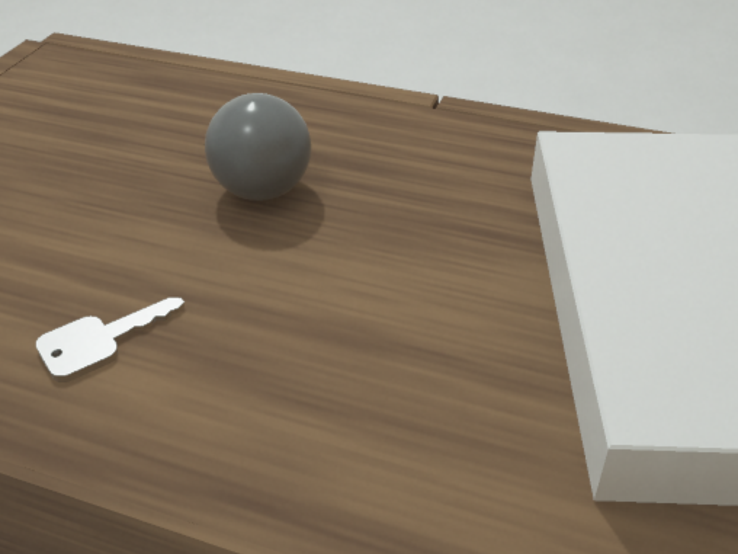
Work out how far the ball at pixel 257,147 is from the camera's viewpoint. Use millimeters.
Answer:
322mm.
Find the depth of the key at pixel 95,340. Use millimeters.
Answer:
285mm.
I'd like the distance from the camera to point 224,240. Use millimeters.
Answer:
332mm.
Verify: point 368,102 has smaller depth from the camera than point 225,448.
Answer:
No.
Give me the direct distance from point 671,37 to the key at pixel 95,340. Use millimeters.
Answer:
1376mm.
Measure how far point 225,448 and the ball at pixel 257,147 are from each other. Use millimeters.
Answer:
120mm.
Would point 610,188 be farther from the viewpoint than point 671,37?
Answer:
No.
